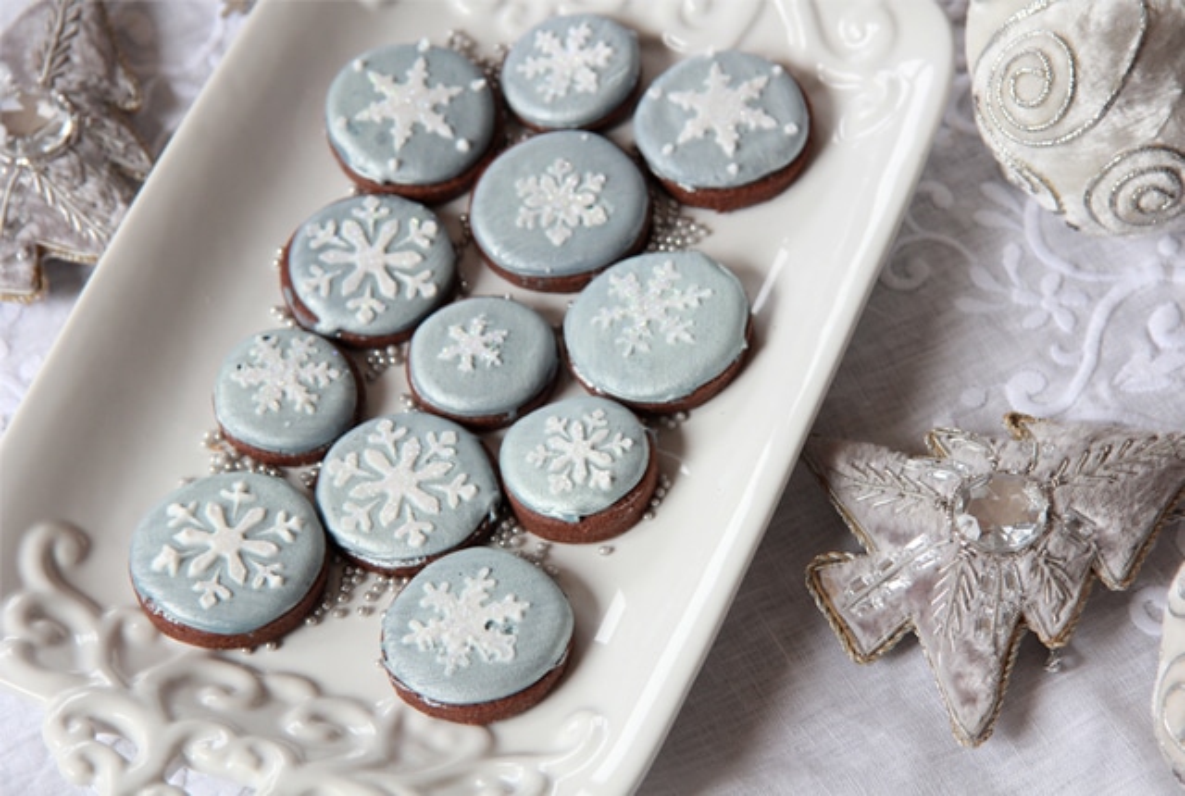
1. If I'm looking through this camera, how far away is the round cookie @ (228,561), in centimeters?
Approximately 54.1 cm.
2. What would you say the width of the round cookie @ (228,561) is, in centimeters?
My estimate is 5.0 cm.
